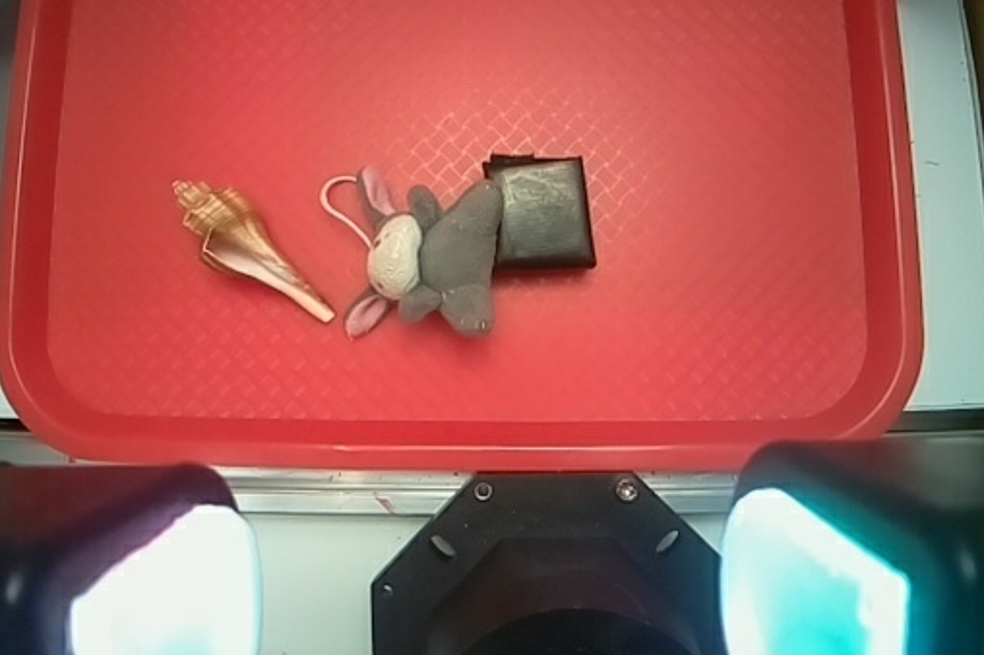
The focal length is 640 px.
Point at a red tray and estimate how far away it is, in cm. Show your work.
Location: (688, 92)
Endpoints: (8, 145), (907, 145)
Apparent size = 907 - 8 = 899 px
Actual size ≈ 42.3 cm
Distance = focal length × actual size / apparent size = 640 × 42.3 / 899 = 30.1 cm
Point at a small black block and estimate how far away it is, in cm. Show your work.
Location: (541, 212)
Endpoints: (533, 158), (547, 270)
Apparent size = √((547 - 533)² + (270 - 158)²) = 113 px
Actual size ≈ 4.8 cm
Distance = focal length × actual size / apparent size = 640 × 4.8 / 113 = 27.2 cm
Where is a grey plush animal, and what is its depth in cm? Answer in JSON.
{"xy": [430, 258], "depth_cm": 25.3}
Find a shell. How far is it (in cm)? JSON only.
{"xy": [245, 243], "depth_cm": 27.5}
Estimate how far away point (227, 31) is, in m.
0.31
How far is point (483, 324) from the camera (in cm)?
24.8
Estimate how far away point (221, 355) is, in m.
0.29
